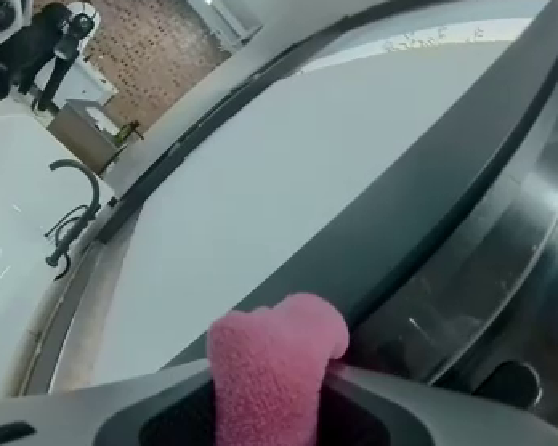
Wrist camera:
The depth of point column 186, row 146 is 58 inches.
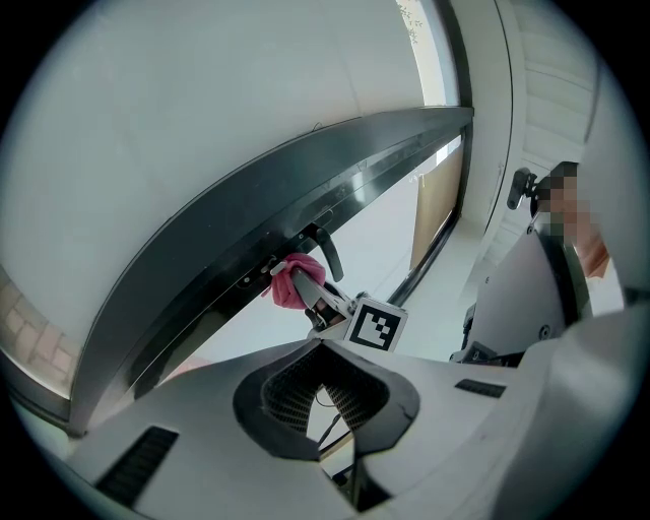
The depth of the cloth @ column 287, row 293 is 10 inches.
